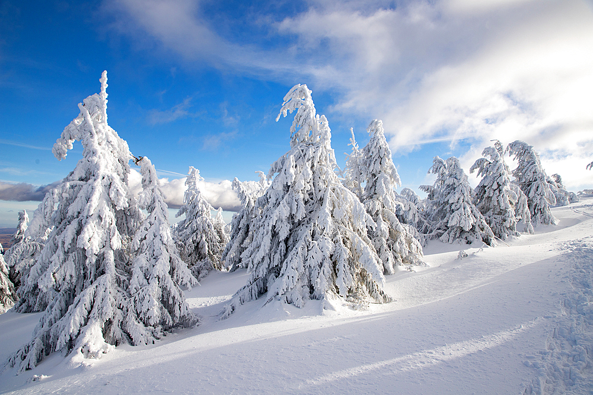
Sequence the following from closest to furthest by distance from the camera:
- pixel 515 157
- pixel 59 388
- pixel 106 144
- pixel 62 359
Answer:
pixel 59 388
pixel 62 359
pixel 106 144
pixel 515 157

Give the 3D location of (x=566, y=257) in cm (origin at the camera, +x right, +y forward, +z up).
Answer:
(1007, 913, -223)

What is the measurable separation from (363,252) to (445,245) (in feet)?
48.9

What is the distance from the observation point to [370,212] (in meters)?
14.6

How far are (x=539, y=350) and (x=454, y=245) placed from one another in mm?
16770

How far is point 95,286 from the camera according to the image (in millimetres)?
8438

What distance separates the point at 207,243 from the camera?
23688 mm

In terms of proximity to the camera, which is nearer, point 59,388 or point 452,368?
point 452,368

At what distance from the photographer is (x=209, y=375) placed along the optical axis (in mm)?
5438

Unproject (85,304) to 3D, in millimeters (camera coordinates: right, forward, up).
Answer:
(-6956, 8086, -3522)

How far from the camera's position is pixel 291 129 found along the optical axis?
1117 centimetres

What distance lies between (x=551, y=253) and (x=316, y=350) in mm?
11517

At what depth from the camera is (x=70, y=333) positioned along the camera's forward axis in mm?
7613

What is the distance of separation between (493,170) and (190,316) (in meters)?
24.2

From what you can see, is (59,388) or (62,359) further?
(62,359)

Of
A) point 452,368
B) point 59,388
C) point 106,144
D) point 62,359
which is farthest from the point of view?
point 106,144

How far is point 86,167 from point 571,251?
61.7 ft

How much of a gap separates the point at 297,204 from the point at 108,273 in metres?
7.21

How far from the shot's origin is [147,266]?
9328mm

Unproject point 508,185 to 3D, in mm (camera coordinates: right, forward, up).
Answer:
(17316, 20016, 1017)

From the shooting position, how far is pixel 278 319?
27.9 feet

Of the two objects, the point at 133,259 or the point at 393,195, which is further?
the point at 393,195

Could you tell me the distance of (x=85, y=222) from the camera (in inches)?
334
